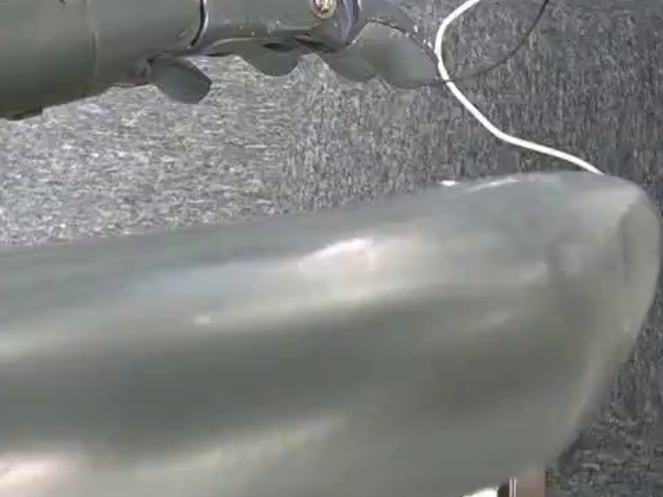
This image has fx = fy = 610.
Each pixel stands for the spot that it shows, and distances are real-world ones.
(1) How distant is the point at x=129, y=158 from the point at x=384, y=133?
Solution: Estimated: 32.3 cm.
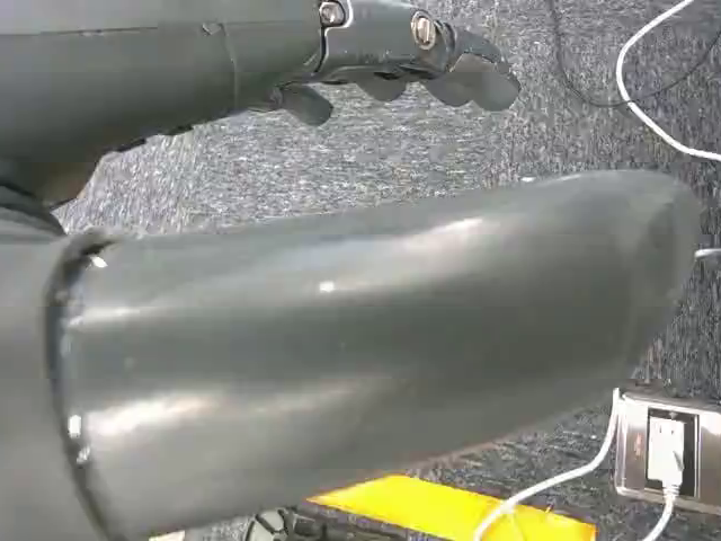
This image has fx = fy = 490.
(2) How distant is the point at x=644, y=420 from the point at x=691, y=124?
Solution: Estimated: 39.8 cm.
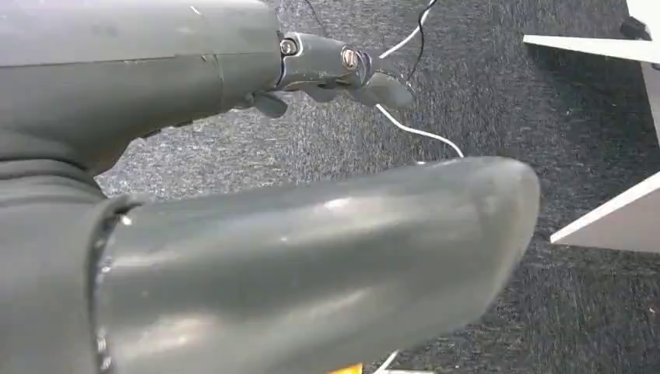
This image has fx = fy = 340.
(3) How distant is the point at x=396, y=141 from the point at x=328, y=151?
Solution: Estimated: 15.4 cm.
